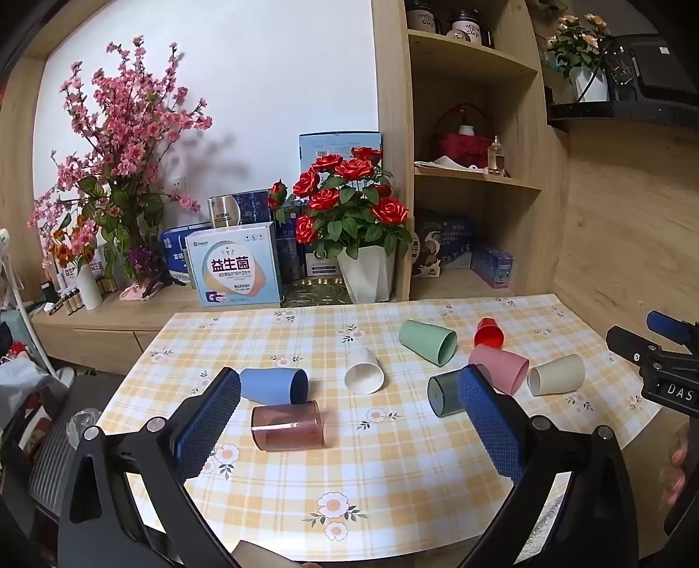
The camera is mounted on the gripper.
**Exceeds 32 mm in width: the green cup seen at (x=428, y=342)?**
Yep

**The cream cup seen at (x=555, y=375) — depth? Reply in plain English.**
The cream cup seen at (x=555, y=375) has a depth from the camera of 35.1 cm.

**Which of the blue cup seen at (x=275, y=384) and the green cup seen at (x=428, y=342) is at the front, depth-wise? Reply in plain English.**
Checking the blue cup seen at (x=275, y=384) against the green cup seen at (x=428, y=342), the one with less depth is the blue cup.

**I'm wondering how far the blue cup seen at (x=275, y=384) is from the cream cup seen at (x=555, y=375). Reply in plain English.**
The distance separating the cream cup seen at (x=555, y=375) and the blue cup seen at (x=275, y=384) is roughly 47.5 cm.

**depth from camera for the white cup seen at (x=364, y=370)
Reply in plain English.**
The camera sees the white cup seen at (x=364, y=370) at a depth of 42.4 cm.

